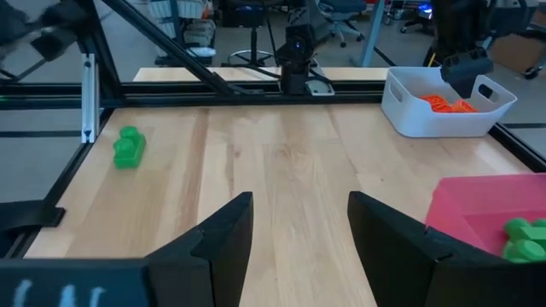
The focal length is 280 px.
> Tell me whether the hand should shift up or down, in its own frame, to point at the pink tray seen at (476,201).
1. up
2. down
2
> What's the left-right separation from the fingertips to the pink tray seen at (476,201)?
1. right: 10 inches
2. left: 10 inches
1
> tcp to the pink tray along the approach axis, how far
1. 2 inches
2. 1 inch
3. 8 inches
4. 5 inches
3
